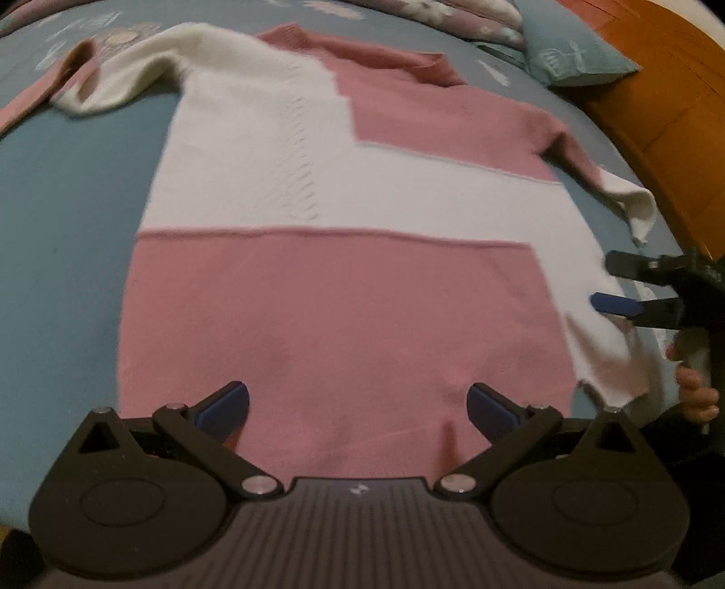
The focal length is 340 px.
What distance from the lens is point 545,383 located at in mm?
201

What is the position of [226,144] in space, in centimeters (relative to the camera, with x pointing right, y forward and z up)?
(-9.4, 21.0, 11.6)

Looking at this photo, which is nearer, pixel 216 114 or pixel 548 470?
pixel 548 470

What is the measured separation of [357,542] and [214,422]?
2.94 inches

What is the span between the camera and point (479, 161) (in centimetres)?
31.6

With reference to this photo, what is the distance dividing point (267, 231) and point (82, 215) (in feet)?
0.427

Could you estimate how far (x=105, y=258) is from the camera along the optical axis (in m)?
0.154

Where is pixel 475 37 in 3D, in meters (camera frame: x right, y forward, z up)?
(0.362, 0.748, 0.826)

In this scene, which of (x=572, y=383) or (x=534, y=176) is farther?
(x=534, y=176)

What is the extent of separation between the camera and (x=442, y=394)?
0.575 feet

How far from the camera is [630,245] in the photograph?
399 millimetres

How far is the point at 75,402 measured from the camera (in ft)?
0.385

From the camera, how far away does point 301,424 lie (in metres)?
0.149

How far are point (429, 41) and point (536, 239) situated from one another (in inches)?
24.79

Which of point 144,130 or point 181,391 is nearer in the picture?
point 181,391

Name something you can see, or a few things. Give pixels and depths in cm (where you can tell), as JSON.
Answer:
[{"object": "sweater", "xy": [336, 317], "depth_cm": 17.9}, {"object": "headboard", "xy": [669, 90]}]

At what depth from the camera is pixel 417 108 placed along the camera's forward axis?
33.8 centimetres

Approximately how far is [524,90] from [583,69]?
0.375 meters
